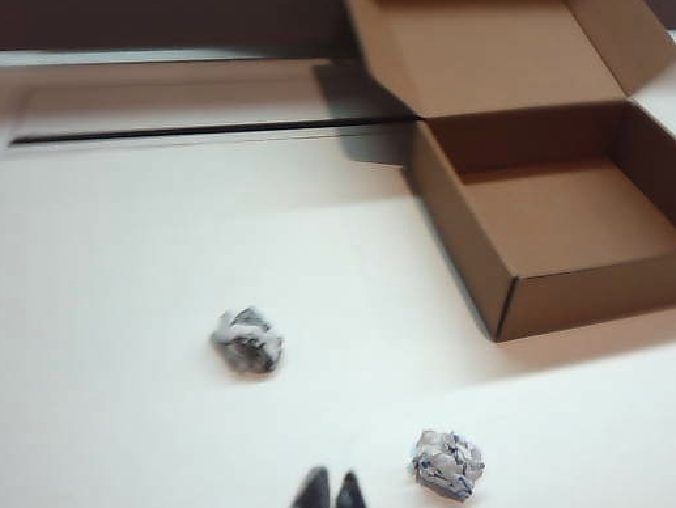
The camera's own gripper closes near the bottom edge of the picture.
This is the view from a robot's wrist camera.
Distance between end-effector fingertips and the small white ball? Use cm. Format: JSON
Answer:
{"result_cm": 22.7}
